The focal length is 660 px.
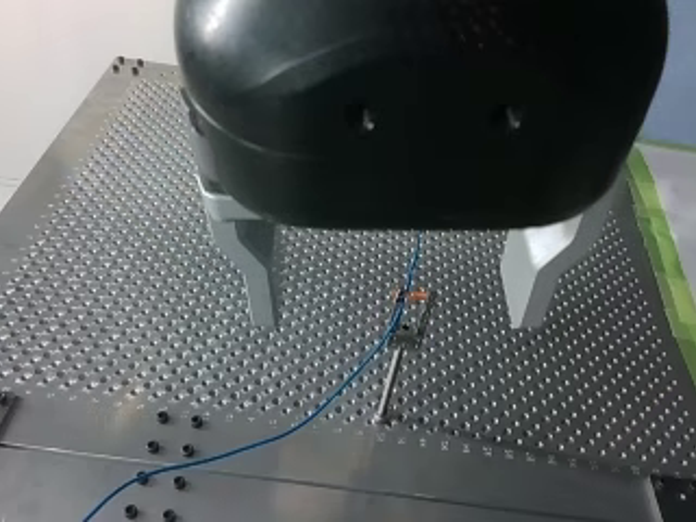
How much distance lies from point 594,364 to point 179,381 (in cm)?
43.1

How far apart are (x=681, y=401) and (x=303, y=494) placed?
40.7 centimetres

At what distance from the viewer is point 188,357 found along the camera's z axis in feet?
2.11

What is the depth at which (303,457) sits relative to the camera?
57.6 cm

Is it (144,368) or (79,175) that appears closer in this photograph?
(144,368)

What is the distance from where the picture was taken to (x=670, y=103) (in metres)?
1.13

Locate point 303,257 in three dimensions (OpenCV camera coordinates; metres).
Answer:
(-0.052, -0.004, 0.776)

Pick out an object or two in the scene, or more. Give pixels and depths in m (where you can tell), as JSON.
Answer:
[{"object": "post", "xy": [386, 386], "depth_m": 0.590}, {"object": "clip", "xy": [412, 307]}]

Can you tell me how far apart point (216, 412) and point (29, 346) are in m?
0.19

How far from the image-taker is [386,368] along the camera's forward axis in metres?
0.66

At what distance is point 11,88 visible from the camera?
1.67 metres

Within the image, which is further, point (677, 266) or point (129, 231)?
point (677, 266)

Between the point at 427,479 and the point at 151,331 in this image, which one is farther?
the point at 151,331

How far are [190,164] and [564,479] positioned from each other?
60.0 centimetres

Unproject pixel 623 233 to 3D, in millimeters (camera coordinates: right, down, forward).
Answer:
(370, -36, 893)

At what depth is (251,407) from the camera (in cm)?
60.9

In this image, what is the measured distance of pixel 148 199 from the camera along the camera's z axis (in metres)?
0.82

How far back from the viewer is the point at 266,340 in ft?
2.21
